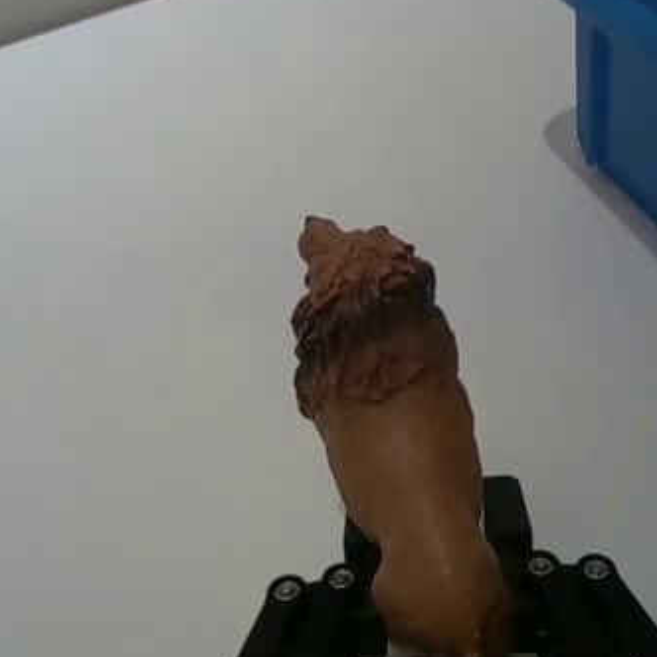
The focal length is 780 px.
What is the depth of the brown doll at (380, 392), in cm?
13.5
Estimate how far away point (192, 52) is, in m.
0.328
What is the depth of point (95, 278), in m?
0.244
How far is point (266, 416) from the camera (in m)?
0.216
